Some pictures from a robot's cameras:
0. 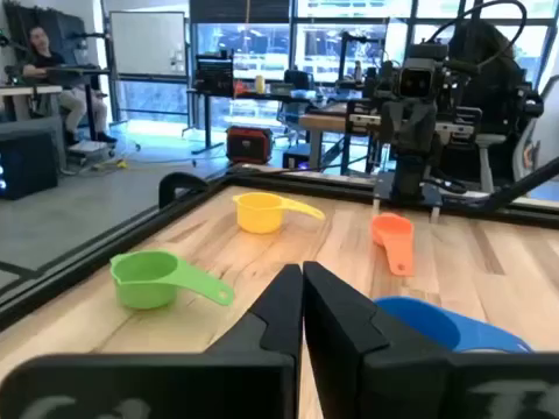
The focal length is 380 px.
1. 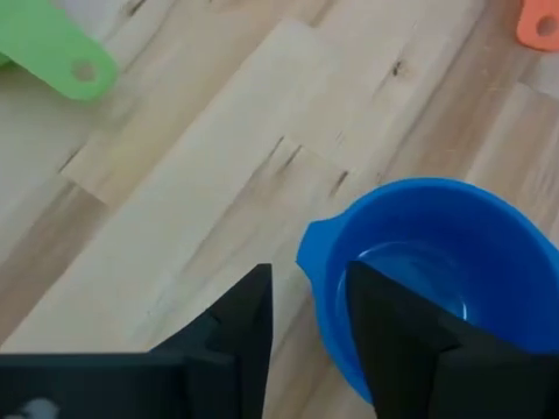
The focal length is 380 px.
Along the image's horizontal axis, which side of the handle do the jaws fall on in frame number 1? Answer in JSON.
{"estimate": "left"}

